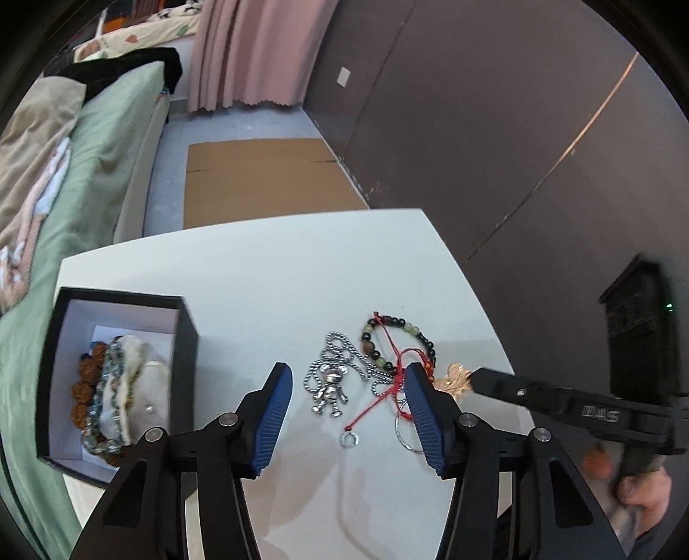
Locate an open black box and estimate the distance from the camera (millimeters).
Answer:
(188,344), 146 millimeters

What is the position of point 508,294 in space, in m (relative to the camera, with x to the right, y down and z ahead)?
(0.401, -0.012, 0.568)

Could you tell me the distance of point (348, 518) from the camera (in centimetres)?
14.3

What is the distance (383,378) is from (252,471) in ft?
0.513

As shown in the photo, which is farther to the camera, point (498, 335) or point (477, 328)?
point (498, 335)

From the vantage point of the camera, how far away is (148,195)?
727 millimetres

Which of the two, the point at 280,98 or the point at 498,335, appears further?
the point at 280,98

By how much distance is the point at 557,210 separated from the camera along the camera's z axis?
406 mm

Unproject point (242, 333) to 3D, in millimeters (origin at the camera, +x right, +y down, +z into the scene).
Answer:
(-80, 26, 190)

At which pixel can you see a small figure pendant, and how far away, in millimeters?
(330, 391), 190 millimeters

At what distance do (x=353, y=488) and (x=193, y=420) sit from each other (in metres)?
0.123

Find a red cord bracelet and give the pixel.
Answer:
[396, 378]

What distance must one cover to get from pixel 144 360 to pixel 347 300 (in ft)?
0.557

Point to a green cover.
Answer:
[107, 172]

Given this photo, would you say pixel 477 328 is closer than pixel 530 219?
Yes

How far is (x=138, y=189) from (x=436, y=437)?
0.802 meters

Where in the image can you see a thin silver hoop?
[405,434]

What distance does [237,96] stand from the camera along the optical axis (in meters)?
1.078

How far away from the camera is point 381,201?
3.086 ft

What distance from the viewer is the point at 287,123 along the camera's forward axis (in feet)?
3.975

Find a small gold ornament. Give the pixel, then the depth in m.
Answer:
(452, 380), 0.176 m

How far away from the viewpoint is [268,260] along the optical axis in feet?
0.750

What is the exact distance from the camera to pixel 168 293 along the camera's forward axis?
183 mm
